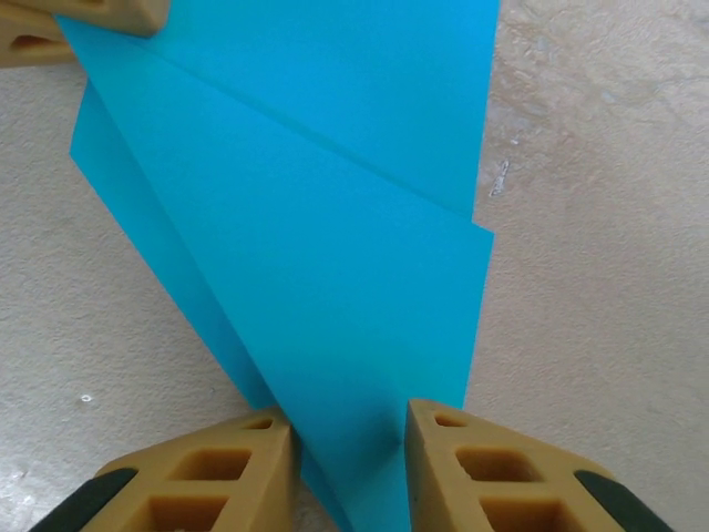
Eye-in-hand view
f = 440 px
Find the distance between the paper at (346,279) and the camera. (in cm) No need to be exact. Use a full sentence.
In this image, the depth of the paper at (346,279) is roughly 9 cm.
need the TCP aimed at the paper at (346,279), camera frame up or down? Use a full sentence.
To point right at the paper at (346,279), the image-frame shift for the gripper is up.
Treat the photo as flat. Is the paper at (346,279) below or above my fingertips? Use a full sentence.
The paper at (346,279) appears above the fingertips in the photo.
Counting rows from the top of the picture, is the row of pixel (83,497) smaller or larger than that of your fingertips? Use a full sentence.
The row number is larger for pixel (83,497).
